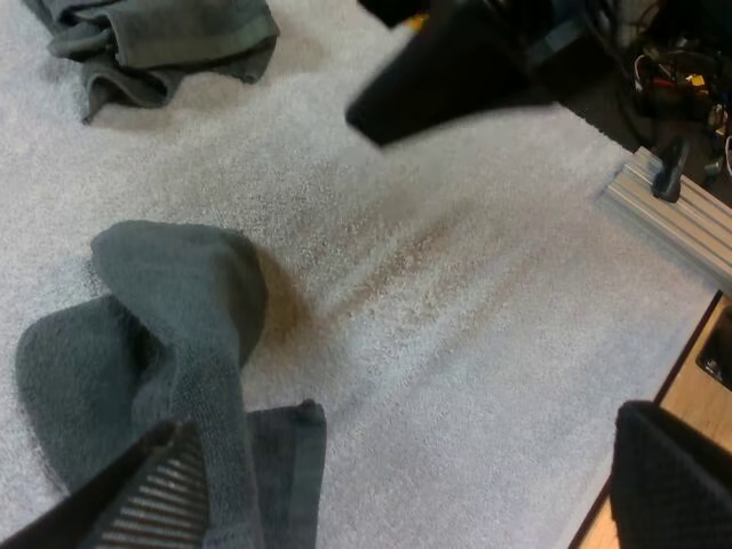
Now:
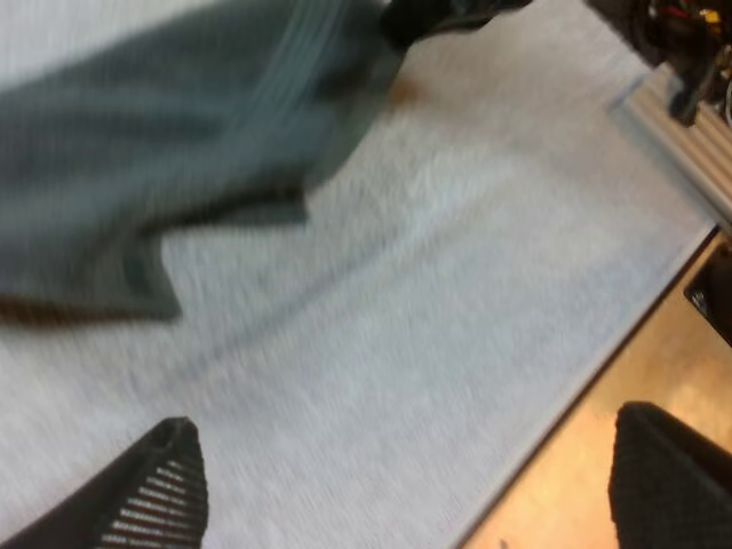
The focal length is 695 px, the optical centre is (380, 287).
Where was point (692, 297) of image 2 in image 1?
[705, 366]
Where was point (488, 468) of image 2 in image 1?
out of view
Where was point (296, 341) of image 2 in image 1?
[326, 468]
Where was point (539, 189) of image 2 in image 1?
[538, 285]
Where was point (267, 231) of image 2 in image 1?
[287, 368]
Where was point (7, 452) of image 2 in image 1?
out of view
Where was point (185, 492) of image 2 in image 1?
on the gripper
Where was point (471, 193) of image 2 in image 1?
[474, 300]
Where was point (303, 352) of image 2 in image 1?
[334, 479]
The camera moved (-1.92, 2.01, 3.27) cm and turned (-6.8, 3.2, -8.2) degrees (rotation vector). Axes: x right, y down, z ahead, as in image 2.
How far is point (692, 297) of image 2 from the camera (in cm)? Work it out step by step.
In image 1: (705, 366)
Lens distortion: small
With the camera's turn undone = (705, 366) rotated by (6.8, -3.2, 8.2) degrees = (648, 324)
Disparity in x = 648 - 692 = -44 px
Pixels from centre = 648 - 380 = 268 px
Depth = (focal length * move right - pixels from centre * move ahead) / disparity = (695 * (-1.92) - 268 * 3.27) / (-44) = (-1334.4 - 876.36) / (-44) = -2210.76 / (-44) = 50.2 cm
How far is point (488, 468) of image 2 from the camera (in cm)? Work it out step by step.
In image 1: out of view, so can't triangulate
Estimated depth ~ 38.2 cm
